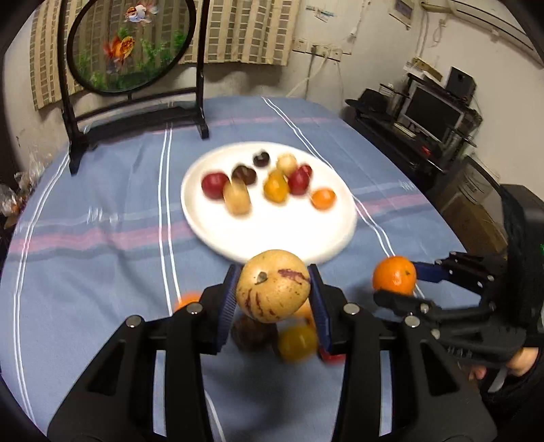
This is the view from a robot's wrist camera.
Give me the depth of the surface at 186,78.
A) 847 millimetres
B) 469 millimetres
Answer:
A
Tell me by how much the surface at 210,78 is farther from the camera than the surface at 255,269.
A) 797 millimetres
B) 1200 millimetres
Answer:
A
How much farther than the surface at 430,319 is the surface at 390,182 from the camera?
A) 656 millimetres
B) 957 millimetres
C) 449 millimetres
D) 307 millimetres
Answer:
D
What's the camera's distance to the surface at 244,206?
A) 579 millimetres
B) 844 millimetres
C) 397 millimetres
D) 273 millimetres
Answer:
D
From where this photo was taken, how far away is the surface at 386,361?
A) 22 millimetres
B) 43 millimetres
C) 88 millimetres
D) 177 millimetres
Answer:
D
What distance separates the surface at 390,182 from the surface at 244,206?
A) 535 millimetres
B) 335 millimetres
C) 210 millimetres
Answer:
B
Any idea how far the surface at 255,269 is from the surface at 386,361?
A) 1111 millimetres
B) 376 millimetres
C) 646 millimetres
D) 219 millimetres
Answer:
D
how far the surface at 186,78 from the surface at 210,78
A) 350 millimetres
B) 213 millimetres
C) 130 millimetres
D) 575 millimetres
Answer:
C
